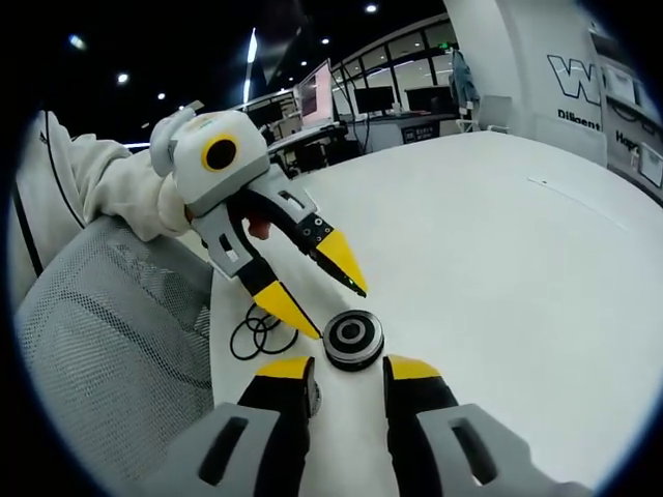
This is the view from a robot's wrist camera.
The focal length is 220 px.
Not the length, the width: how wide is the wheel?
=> around 1.6 inches
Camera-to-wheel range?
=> around 5.3 inches
